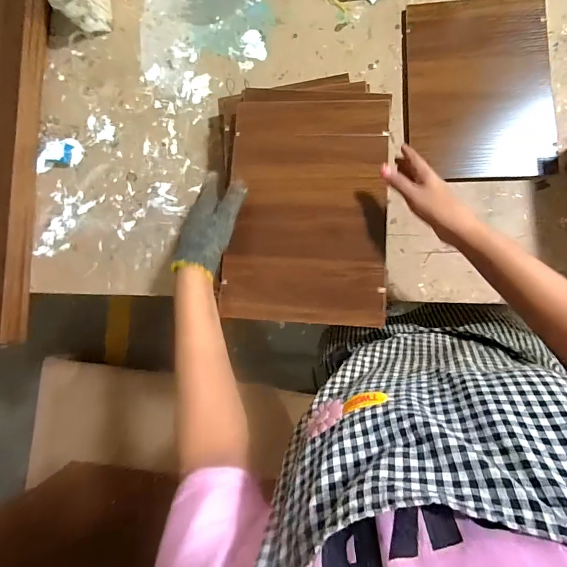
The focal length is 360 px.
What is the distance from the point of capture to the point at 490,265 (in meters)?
0.384

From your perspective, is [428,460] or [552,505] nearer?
[552,505]

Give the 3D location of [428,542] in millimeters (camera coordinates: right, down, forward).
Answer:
(82, 140, 213)

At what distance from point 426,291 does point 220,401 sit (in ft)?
1.171

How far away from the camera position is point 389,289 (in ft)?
1.957

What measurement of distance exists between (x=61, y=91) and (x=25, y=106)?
74mm

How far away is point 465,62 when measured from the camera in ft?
1.986

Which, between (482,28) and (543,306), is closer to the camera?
(543,306)

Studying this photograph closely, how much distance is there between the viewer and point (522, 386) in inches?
10.77

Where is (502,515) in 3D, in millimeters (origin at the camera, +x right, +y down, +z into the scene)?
(118, 120, 199)

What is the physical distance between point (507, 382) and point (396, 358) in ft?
0.540

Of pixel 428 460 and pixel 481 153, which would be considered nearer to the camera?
pixel 428 460

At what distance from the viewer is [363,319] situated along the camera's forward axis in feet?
1.626

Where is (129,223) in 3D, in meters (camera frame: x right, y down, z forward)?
(-0.284, -0.122, 0.707)

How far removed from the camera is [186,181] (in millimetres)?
680

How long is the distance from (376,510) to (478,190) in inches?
20.25

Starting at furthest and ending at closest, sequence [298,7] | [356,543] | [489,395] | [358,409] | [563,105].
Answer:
[298,7] > [563,105] > [358,409] > [489,395] > [356,543]

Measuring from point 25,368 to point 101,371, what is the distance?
2.406 ft

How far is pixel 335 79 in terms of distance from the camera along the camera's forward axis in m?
0.568

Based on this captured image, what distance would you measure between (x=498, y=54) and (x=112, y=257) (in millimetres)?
814

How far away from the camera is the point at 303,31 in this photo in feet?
2.061

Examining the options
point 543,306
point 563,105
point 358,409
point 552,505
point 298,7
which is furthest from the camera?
point 298,7

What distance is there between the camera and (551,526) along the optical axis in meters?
0.186
